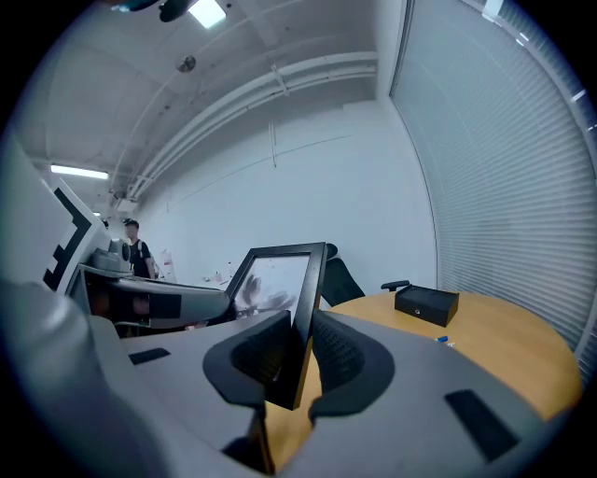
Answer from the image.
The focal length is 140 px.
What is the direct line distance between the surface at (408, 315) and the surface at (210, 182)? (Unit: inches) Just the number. 110.6
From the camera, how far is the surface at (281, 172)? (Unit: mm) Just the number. 1674
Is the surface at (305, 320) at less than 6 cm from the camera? no
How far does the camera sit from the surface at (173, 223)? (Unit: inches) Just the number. 93.0
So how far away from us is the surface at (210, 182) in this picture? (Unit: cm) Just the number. 201.4
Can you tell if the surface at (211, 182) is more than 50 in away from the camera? yes
